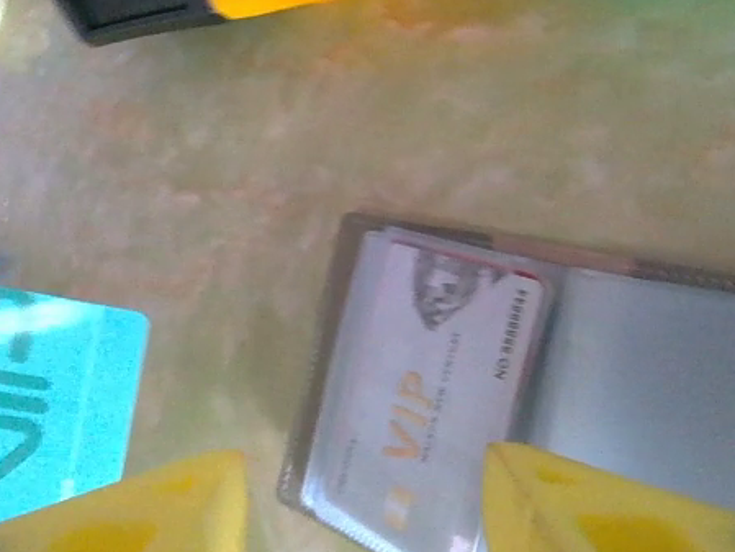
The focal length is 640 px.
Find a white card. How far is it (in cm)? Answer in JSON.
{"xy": [431, 390], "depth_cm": 18.6}
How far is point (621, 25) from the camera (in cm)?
18.2
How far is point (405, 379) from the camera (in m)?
0.192
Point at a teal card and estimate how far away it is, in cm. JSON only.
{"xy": [30, 398], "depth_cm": 15.8}
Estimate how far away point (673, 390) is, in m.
0.150
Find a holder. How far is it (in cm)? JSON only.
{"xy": [709, 374], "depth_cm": 14.6}
